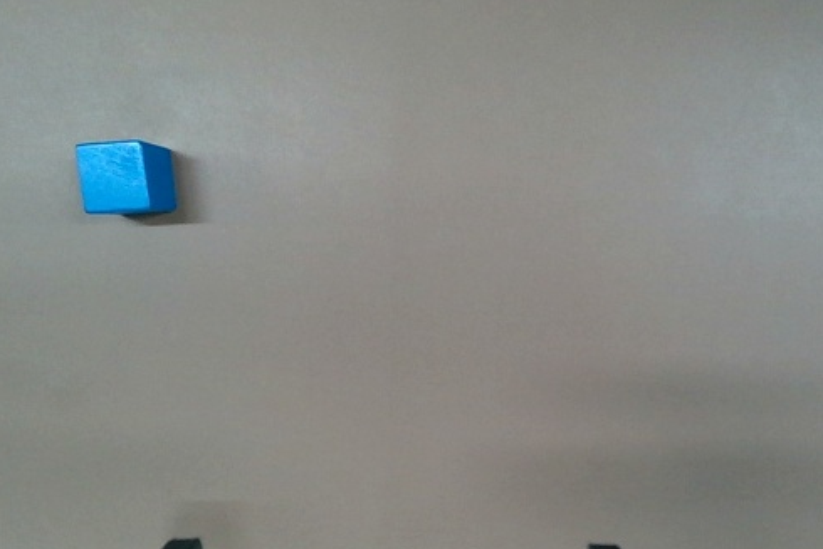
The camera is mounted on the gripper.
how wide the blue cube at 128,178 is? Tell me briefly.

The width across the blue cube at 128,178 works out to 0.062 meters.

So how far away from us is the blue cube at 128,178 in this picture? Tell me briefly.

The estimated depth of the blue cube at 128,178 from the camera is 0.464 meters.

